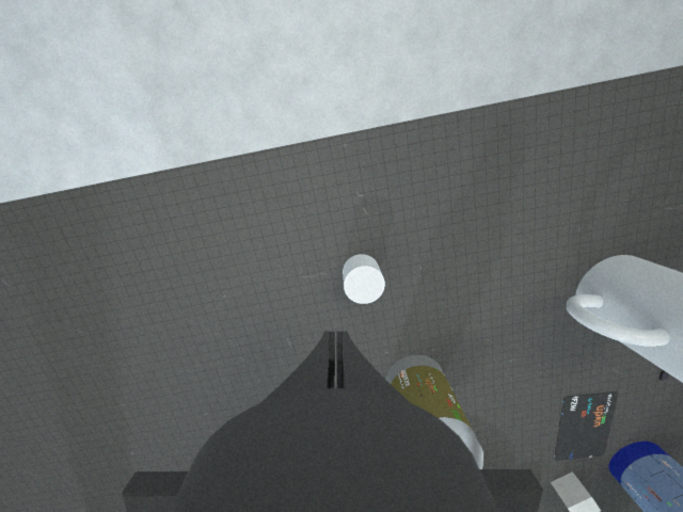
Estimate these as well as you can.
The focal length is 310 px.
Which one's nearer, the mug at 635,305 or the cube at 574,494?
mug
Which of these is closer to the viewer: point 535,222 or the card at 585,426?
point 535,222
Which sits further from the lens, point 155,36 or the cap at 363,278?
point 155,36
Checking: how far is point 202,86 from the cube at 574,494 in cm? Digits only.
111.7
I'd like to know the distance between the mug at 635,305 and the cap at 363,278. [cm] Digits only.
19.3
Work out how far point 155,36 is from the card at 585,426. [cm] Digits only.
119.4
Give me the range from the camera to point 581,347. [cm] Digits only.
28.6
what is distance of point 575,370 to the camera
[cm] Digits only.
29.4
